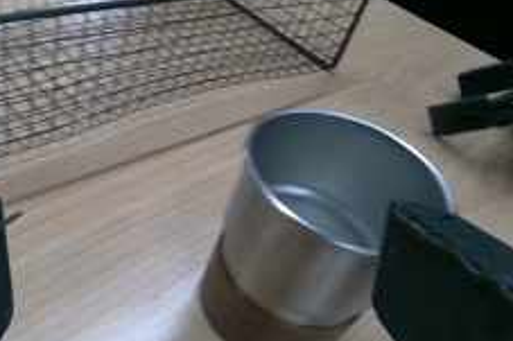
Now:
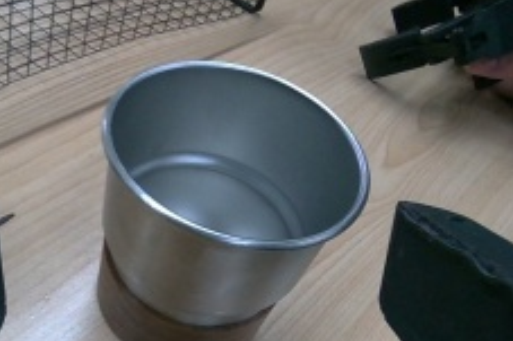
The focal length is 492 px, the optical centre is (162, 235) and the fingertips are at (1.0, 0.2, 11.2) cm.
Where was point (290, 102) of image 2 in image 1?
[385, 147]
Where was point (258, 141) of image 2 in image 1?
[353, 178]
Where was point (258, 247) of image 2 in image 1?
[361, 254]
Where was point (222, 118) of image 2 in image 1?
[324, 157]
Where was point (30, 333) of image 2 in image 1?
[144, 323]
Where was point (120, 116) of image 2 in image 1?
[257, 146]
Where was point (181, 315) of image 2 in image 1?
[284, 313]
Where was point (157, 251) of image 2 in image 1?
[275, 250]
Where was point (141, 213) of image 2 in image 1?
[269, 216]
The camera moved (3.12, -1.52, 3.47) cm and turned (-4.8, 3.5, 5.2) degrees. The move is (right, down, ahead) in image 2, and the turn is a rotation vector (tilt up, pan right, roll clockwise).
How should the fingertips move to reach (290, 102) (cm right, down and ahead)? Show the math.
In image 1: (385, 147)
Lens distortion: small
With the camera's turn undone = (385, 147) rotated by (4.8, -3.5, -5.2) degrees = (343, 88)
Parallax in x = 343 - 290 = 53 px
Pixels from centre = 343 - 162 = 181 px
Depth = (focal length * move right - pixels from centre * move ahead) / parallax = (492 * 3.12 - 181 * 3.47) / 53 = (1535.04 - 628.07) / 53 = 906.97 / 53 = 17.1 cm
Right of the camera = (x - centre x) * depth / focal length = (290 - 162) * 17.1 / 492 = 4.4 cm
Down from the camera = (y - centre y) * depth / focal length = (102 - 235) * 17.1 / 492 = -4.6 cm
From the fingertips = (right, down, depth) - fingertips = (4.4, -4.6, 17.1) - (1.0, 0.2, 11.2) = (3.4, -4.8, 5.9) cm
Between the fingers? no
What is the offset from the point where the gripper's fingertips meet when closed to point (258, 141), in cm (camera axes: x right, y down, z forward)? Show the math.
In image 1: (353, 178)
Lens distortion: small
With the camera's turn undone = (353, 178) rotated by (4.8, -3.5, -5.2) degrees = (314, 122)
Parallax in x = 314 - 258 = 56 px
Pixels from centre = 314 - 162 = 152 px
Depth = (focal length * move right - pixels from centre * move ahead) / parallax = (492 * 3.12 - 152 * 3.47) / 56 = (1535.04 - 527.44) / 56 = 1007.6 / 56 = 18.0 cm
Right of the camera = (x - centre x) * depth / focal length = (258 - 162) * 18.0 / 492 = 3.5 cm
Down from the camera = (y - centre y) * depth / focal length = (141 - 235) * 18.0 / 492 = -3.4 cm
From the fingertips = (right, down, depth) - fingertips = (3.5, -3.4, 18.0) - (1.0, 0.2, 11.2) = (2.5, -3.6, 6.8) cm
Between the fingers? no
